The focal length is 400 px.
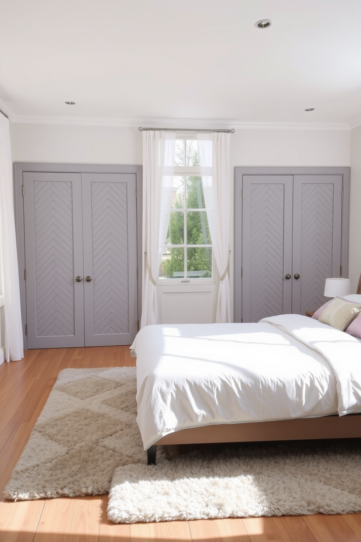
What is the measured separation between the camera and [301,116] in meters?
4.81

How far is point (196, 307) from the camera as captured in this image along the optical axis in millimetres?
5160

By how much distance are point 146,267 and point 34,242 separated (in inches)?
54.5

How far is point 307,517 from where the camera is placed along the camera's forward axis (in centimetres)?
199

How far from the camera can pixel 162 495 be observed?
2088mm

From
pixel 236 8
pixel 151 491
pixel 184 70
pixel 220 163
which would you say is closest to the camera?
pixel 151 491

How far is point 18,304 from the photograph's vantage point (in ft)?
14.6

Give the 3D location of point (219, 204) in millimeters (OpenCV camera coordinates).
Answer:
(482, -822, 5004)

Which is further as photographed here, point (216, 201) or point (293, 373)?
point (216, 201)

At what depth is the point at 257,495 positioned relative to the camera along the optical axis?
2094 millimetres

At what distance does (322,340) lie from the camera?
2.84m

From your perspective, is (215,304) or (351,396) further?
(215,304)

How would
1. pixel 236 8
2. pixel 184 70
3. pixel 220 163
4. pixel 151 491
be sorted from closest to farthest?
pixel 151 491 < pixel 236 8 < pixel 184 70 < pixel 220 163

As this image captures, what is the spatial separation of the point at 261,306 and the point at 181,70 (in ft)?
9.86

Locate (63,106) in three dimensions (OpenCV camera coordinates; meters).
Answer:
(-1.28, -1.80, 4.41)

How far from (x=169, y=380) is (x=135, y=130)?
356 centimetres

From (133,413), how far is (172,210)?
2.75 metres

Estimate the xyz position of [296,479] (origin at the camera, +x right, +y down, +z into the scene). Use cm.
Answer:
(64, 115, 223)

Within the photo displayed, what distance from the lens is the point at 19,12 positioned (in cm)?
254

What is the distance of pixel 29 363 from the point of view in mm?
4367

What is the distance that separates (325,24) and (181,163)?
2557mm

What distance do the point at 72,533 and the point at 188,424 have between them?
776 millimetres

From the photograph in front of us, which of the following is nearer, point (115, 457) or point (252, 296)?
point (115, 457)
